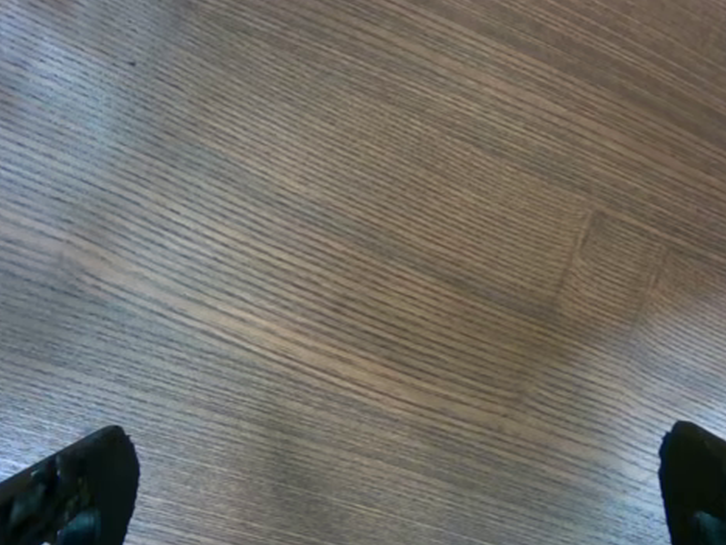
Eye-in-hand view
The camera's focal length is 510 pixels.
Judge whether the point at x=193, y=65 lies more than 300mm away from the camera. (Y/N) N
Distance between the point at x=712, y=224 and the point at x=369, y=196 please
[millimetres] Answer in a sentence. In the real scene, the point at x=712, y=224 and the point at x=369, y=196 are separated by 147mm, point to point.
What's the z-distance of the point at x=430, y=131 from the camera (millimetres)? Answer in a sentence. The range from the camera to the point at x=430, y=131 is 186mm.
